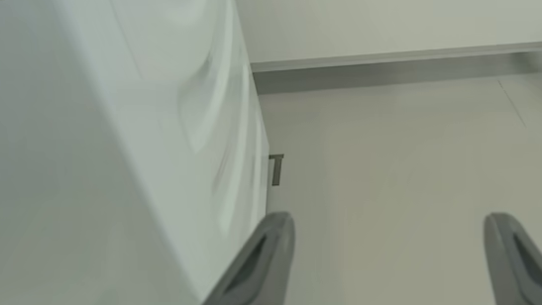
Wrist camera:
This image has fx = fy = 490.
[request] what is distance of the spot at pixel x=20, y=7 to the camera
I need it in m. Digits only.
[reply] 0.258
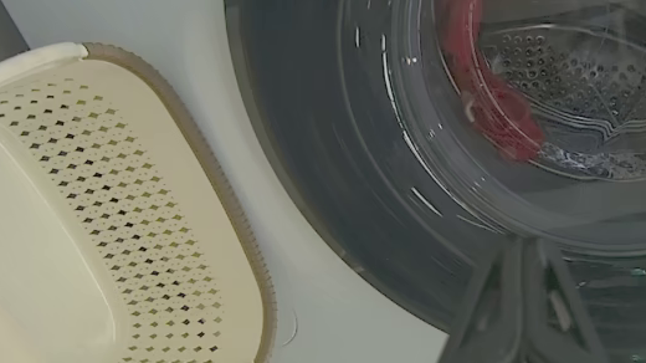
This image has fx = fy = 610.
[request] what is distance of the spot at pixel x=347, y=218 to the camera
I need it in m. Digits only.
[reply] 0.446
